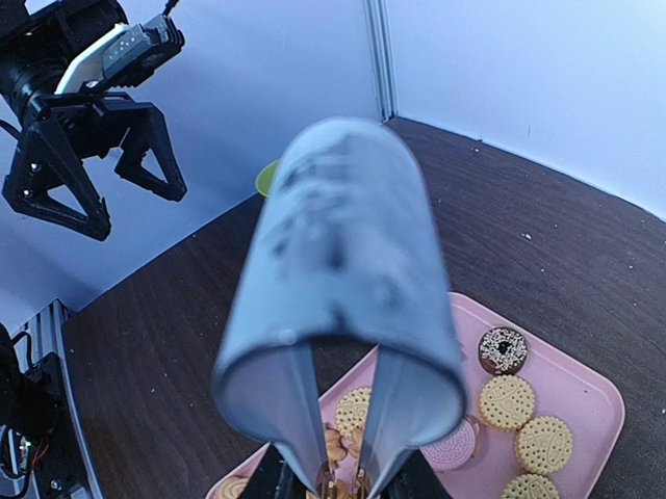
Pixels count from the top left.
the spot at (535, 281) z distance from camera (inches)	13
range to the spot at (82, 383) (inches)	12
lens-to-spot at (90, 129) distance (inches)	8
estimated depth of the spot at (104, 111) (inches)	8
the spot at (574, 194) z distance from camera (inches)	17
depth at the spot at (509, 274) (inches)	14
